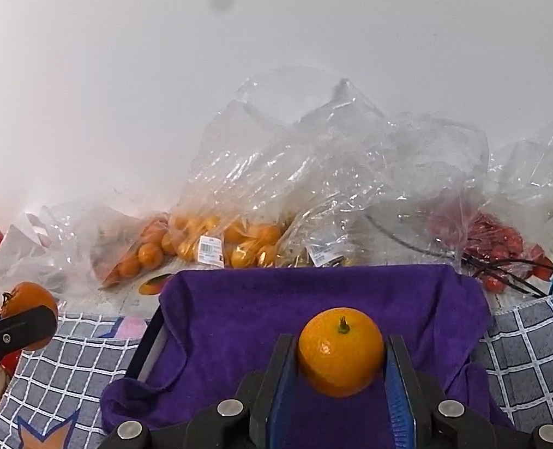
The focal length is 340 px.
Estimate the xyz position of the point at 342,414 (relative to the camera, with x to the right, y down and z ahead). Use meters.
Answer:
(0.050, 0.158, 0.245)

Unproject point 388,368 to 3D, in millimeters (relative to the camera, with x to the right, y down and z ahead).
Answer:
(35, 46, 96)

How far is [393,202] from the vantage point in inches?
12.34

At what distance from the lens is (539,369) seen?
21.2 cm

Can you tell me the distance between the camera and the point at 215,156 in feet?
1.355

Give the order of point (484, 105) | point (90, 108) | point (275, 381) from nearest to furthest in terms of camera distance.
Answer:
point (275, 381) → point (484, 105) → point (90, 108)

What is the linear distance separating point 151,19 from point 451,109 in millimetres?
427

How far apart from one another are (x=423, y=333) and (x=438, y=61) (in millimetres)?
326

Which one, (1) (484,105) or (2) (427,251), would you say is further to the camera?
(1) (484,105)

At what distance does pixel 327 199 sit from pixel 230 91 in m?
0.207

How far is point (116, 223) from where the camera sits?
441 mm

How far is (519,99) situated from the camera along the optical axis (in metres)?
0.343

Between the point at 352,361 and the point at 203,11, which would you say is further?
the point at 203,11

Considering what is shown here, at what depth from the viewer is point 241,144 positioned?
401 mm

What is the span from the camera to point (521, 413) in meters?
0.191

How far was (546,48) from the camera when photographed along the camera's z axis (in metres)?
0.292

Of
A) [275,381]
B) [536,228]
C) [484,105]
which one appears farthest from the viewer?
[484,105]

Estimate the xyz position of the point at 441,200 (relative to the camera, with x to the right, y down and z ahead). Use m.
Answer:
(0.151, -0.025, 0.285)

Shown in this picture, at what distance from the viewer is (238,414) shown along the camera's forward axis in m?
0.071

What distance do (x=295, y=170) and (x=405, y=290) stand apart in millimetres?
190

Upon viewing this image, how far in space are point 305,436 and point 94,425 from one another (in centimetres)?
23.3

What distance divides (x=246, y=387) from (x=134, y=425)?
0.107 ft

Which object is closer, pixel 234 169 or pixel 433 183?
pixel 433 183
